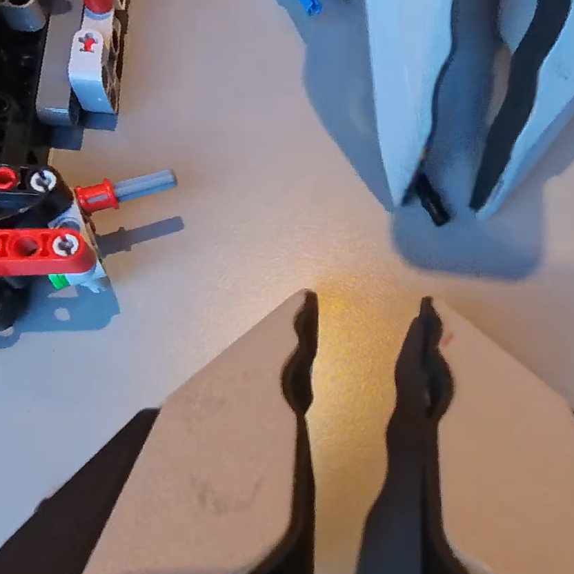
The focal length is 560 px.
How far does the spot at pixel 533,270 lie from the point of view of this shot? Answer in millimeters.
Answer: 162mm.
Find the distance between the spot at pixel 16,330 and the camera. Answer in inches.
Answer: 6.0in.
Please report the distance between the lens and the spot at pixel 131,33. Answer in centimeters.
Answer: 18.7cm.
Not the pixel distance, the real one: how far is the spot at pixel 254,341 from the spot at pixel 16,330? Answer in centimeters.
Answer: 7.2cm.
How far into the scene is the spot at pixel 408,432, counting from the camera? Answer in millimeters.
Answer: 144mm.
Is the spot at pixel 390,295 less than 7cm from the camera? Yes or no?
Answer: No.
